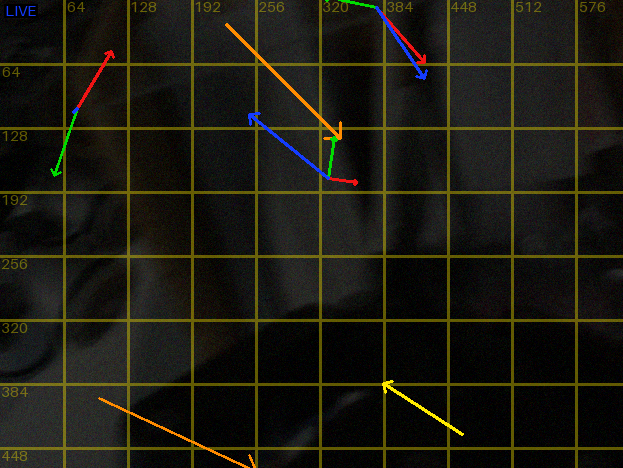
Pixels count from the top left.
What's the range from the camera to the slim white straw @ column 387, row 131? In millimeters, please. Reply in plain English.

Judging by eye, the slim white straw @ column 387, row 131 is 164 mm from the camera.

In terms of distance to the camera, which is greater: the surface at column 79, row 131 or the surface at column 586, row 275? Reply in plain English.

Of the surface at column 79, row 131 and the surface at column 586, row 275, the one farther from the camera is the surface at column 79, row 131.

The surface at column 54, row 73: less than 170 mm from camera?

nope

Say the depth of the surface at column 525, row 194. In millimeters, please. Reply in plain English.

From the lens, the surface at column 525, row 194 is about 165 mm away.

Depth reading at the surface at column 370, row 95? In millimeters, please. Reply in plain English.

In camera coordinates, the surface at column 370, row 95 has a depth of 183 mm.

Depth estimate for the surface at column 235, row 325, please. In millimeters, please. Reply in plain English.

In camera coordinates, the surface at column 235, row 325 has a depth of 194 mm.

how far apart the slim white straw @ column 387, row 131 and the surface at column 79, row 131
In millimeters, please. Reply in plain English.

The real-world distance between the slim white straw @ column 387, row 131 and the surface at column 79, row 131 is approximately 176 mm.

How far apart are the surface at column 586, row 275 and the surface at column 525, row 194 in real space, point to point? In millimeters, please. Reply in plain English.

From the surface at column 586, row 275 to the surface at column 525, row 194 it is 35 mm.

